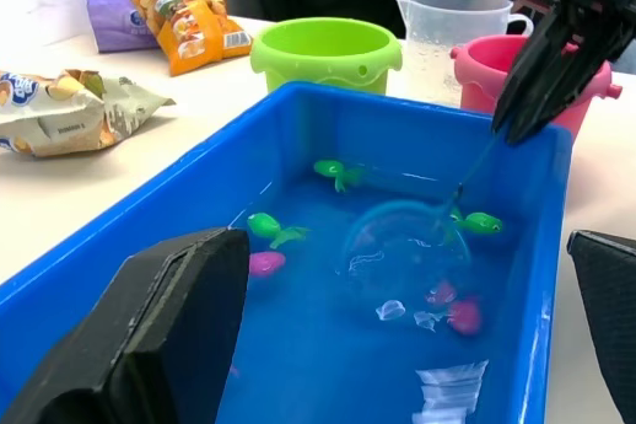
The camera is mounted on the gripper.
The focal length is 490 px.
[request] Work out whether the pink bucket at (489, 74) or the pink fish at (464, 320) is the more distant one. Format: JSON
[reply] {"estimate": "pink bucket"}
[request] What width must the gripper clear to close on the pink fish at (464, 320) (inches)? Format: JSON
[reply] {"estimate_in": 0.6}
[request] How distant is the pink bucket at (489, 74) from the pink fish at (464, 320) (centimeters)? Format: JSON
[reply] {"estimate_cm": 17.5}
